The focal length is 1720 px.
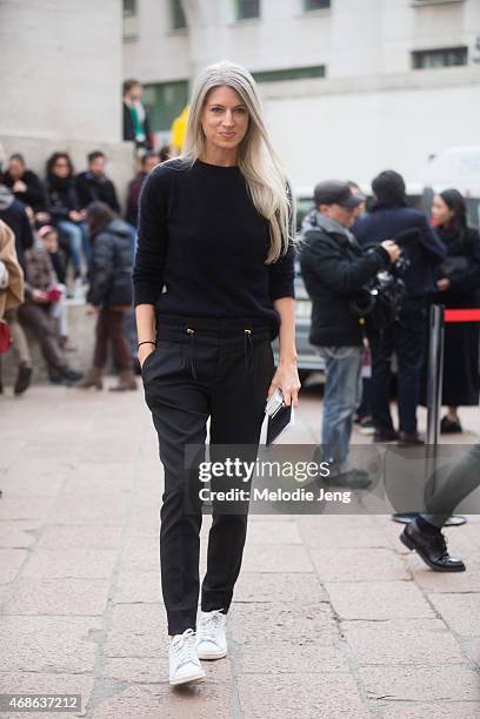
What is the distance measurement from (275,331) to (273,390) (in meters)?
0.20

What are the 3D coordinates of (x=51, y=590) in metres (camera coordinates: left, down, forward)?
(0.74, 0.90, 6.73)

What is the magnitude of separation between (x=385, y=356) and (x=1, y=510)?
11.3 feet

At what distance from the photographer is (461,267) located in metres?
11.9

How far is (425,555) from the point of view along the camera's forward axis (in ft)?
23.7

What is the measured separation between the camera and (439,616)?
20.8 feet

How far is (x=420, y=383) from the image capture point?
39.5ft

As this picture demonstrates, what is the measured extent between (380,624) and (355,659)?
544 mm

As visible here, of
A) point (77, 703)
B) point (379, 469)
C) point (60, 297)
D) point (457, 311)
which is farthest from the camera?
point (60, 297)

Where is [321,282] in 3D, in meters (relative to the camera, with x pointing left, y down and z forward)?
(-0.44, -0.42, 9.31)

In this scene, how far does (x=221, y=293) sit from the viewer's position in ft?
17.5

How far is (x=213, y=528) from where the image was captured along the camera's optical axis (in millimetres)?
5622

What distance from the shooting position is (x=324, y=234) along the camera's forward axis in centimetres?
927

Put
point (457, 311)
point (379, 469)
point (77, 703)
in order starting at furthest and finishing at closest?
point (379, 469) → point (457, 311) → point (77, 703)

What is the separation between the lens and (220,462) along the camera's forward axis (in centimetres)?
542

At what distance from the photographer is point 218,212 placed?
5333 millimetres

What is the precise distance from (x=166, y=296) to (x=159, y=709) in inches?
50.7

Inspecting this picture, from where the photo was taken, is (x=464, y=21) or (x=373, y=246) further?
(x=464, y=21)

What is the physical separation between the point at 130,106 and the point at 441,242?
964cm

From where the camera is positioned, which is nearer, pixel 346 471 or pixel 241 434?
pixel 241 434

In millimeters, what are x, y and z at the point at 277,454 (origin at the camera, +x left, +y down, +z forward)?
(-122, 312, 5666)

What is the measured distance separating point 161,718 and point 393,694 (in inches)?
29.4

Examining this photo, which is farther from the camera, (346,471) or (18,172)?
(18,172)
